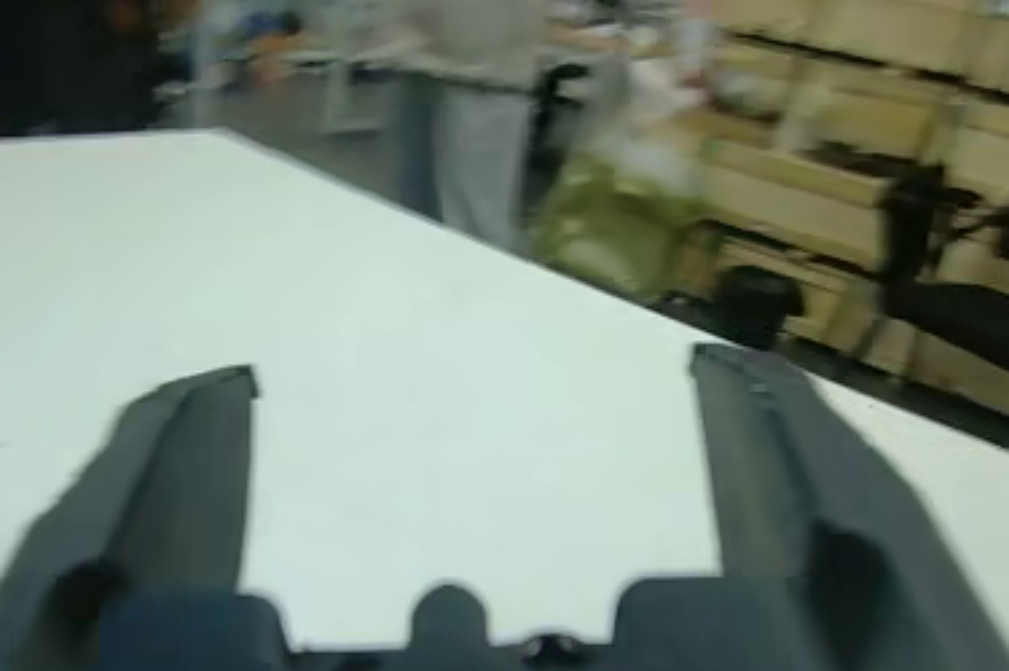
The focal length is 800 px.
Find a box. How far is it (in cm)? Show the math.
Position in the image: (900, 20)
Edge pixels: (825, 1), (971, 37)
Span in the image = √((971 - 825)² + (37 - 1)²) = 150 px
Actual span ≈ 43.0 cm
Depth = focal length × actual span / span in the image = 800 × 43.0 / 150 = 229.3 cm
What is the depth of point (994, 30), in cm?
225.6
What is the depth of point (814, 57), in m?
2.524
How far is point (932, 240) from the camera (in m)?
2.229
